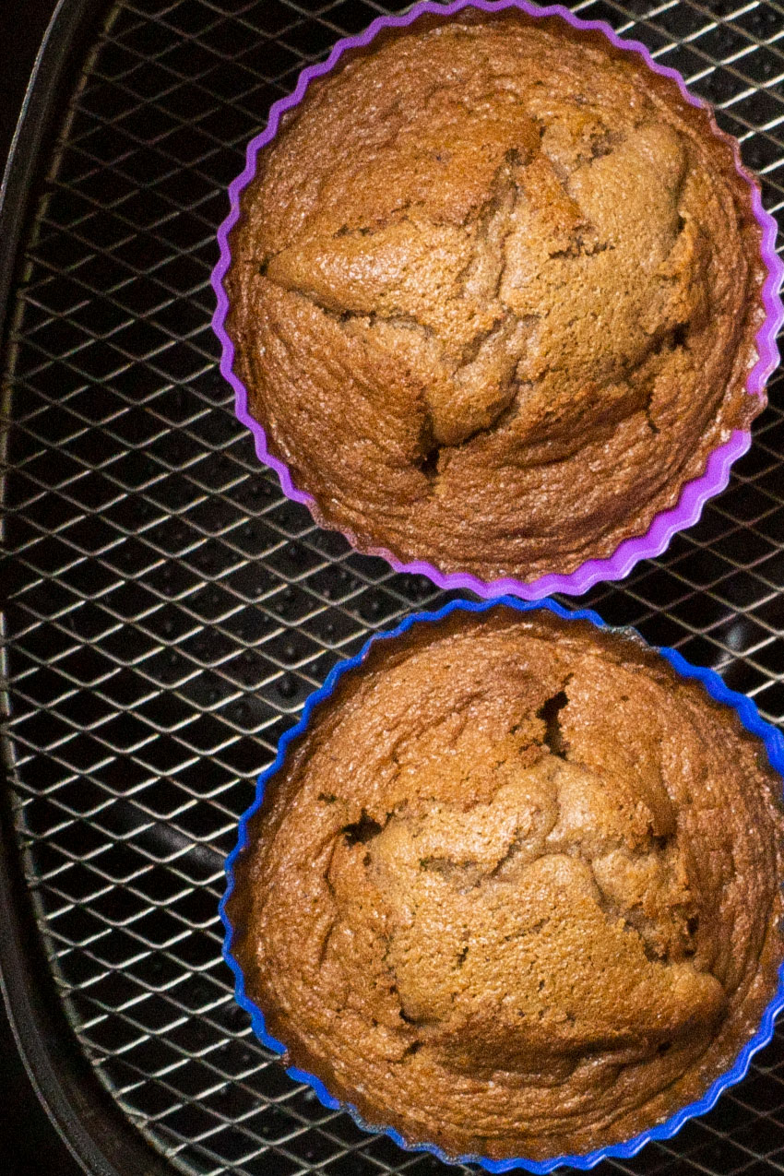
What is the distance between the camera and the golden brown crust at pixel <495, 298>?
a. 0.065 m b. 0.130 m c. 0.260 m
c
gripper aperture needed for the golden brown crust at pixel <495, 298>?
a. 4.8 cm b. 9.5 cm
b
